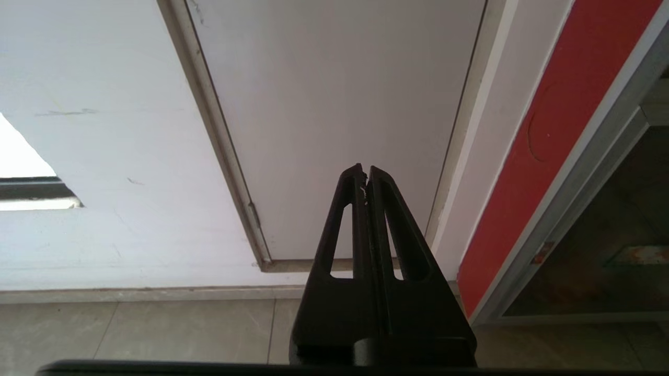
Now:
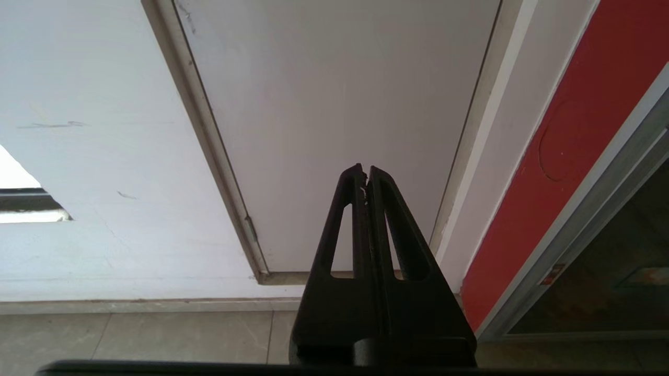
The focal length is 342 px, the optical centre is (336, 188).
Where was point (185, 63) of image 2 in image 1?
[193, 52]
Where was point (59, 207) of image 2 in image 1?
[72, 194]
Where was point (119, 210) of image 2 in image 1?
[128, 196]
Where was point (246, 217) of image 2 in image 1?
[250, 203]
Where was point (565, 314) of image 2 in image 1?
[557, 296]
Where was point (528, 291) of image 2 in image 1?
[519, 271]
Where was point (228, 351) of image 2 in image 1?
[231, 337]
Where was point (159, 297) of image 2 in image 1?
[164, 286]
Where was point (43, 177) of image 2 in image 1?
[58, 165]
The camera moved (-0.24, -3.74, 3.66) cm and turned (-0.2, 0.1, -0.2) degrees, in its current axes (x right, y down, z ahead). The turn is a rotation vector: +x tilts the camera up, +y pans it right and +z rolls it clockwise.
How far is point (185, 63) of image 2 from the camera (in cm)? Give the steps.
Same point in image 1: (193, 52)
Lens distortion: small
Without the rotation = (193, 52) rotated by (0.2, -0.1, 0.2) degrees = (193, 50)
Parallax in y = 50 − 63 = -13 px
Pixels from centre = 50 − 188 = -138 px
Depth = (focal length × move down − pixels from centre × move ahead) / parallax = (342 × (-3.74) − (-138) × 3.66) / (-13) = (-1279.08 − (-505.08)) / (-13) = -774 / (-13) = 59.5 cm
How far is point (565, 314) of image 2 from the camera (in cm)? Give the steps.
Same point in image 1: (557, 296)
Lens distortion: small
Without the rotation = (557, 296) rotated by (0.2, -0.1, 0.2) degrees = (556, 295)
Parallax in y = 295 − 314 = -19 px
Pixels from centre = 295 − 188 = 107 px
Depth = (focal length × move down − pixels from centre × move ahead) / parallax = (342 × (-3.74) − 107 × 3.66) / (-19) = (-1279.08 − 391.62) / (-19) = -1670.7 / (-19) = 87.9 cm
